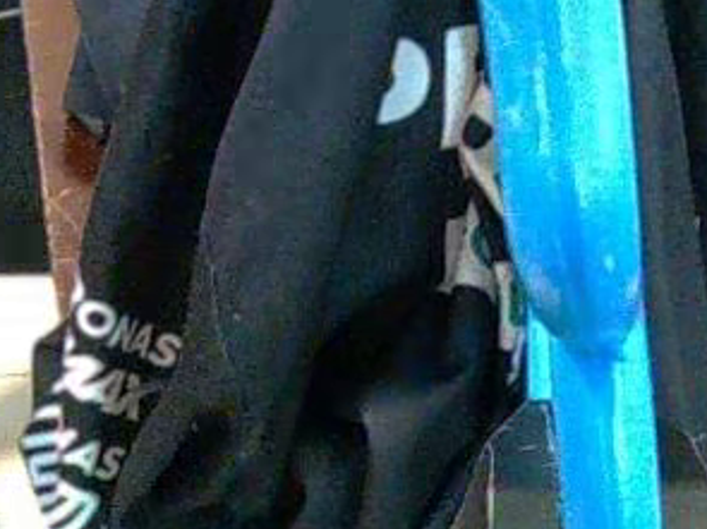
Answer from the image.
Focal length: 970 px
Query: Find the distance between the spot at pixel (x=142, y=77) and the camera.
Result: 26.3 cm.
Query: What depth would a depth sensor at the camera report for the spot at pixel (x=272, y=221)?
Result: 22.2 cm.
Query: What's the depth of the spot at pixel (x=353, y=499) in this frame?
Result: 26.5 cm.
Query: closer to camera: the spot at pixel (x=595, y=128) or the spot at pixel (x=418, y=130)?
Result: The spot at pixel (x=595, y=128).
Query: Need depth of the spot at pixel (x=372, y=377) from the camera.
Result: 24.8 cm.
